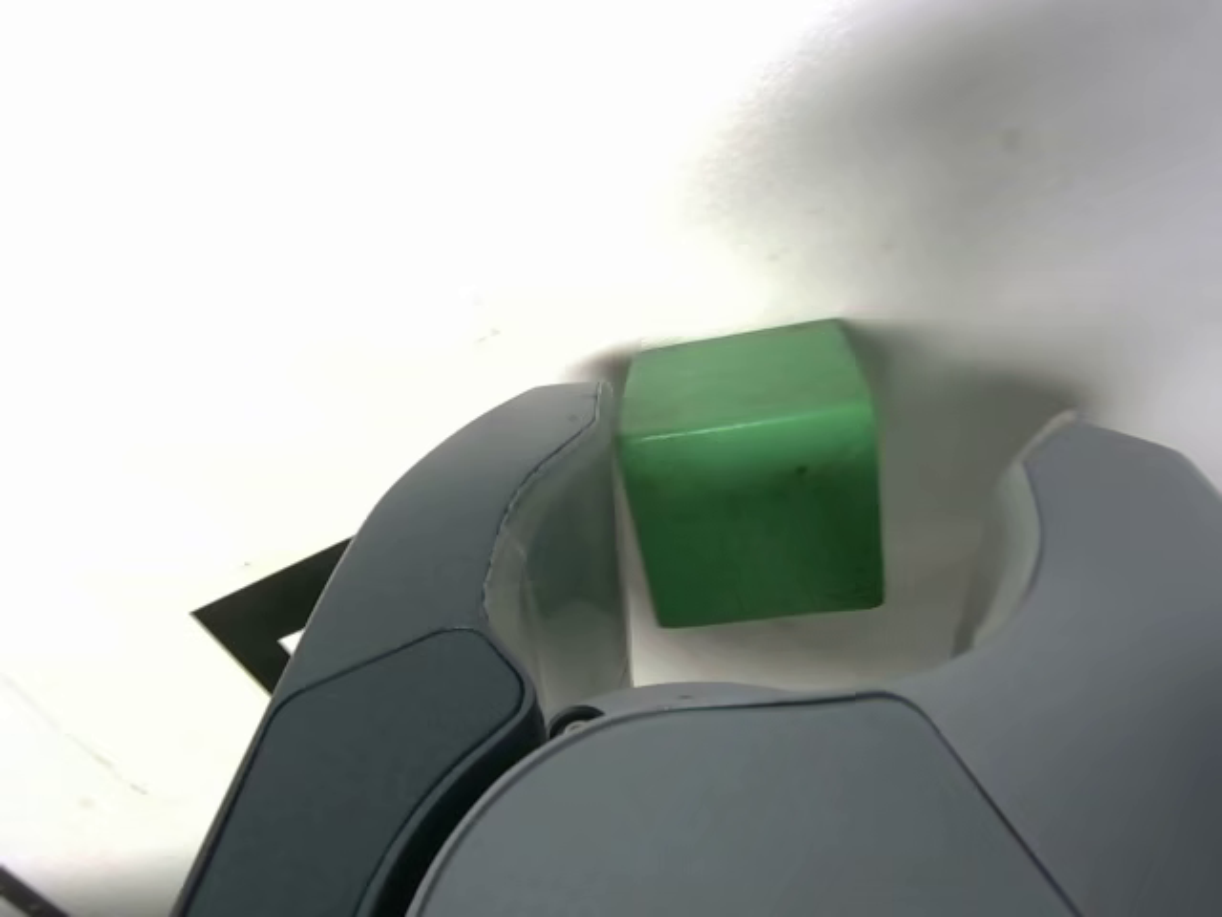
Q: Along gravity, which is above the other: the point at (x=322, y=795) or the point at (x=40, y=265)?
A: The point at (x=322, y=795).
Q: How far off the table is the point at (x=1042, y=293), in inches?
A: About 0.0 inches.
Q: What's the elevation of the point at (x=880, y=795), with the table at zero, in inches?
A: About 4.2 inches.
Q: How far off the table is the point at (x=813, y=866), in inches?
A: About 4.4 inches.
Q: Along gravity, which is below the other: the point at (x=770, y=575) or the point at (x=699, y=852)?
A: The point at (x=770, y=575).
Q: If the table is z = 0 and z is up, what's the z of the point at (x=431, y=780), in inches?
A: About 4.2 inches.
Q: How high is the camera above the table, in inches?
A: About 5.7 inches.
